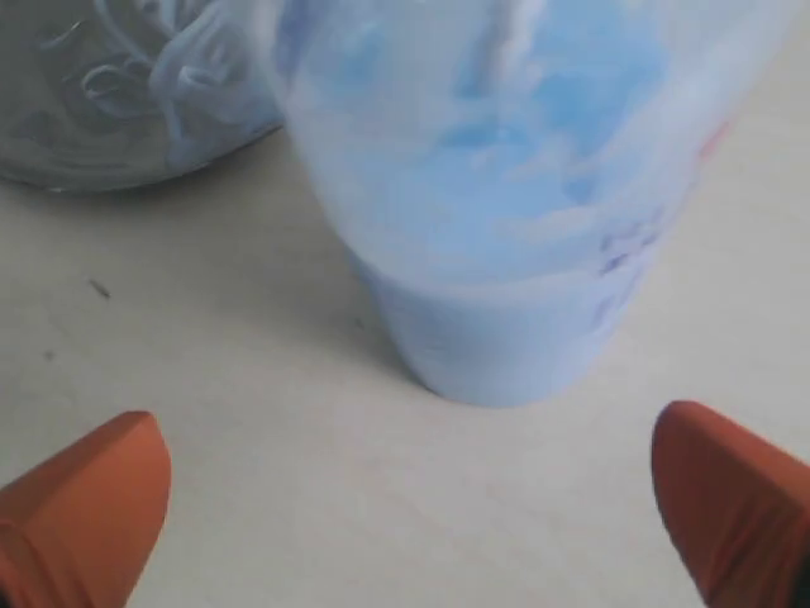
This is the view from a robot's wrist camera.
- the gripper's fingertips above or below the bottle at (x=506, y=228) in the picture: below
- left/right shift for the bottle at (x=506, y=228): right 1.5 centimeters
